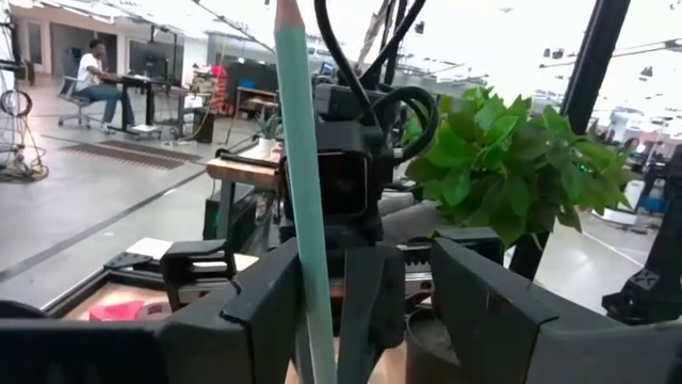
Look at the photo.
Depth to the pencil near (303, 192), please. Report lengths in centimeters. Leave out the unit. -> 8.6
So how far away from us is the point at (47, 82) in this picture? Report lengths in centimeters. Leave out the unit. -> 502.7
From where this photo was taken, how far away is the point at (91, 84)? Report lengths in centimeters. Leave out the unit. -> 505.7
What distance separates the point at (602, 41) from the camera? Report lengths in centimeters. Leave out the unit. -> 50.7
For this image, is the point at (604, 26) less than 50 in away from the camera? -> Yes
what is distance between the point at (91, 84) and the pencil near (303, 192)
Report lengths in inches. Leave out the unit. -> 252.9
